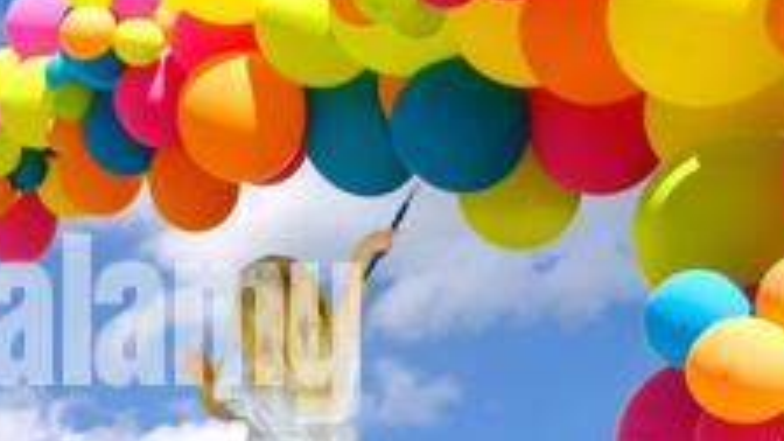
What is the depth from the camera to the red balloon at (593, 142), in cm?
283.5
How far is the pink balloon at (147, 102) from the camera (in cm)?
329.7
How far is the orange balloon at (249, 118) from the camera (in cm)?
313.7
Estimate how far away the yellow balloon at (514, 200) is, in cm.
306.8
